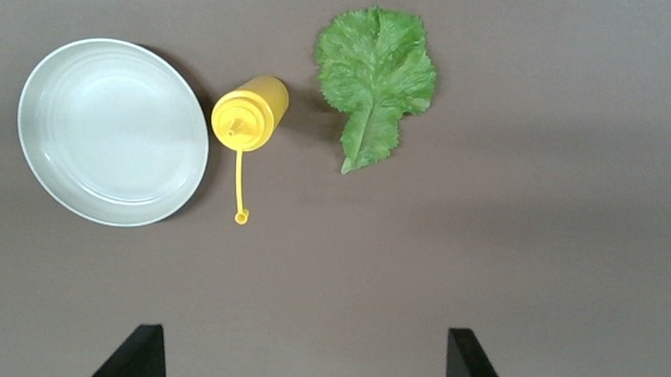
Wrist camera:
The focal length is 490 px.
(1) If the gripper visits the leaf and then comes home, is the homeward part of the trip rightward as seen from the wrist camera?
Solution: no
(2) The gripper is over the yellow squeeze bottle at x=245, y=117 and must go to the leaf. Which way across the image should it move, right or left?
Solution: right
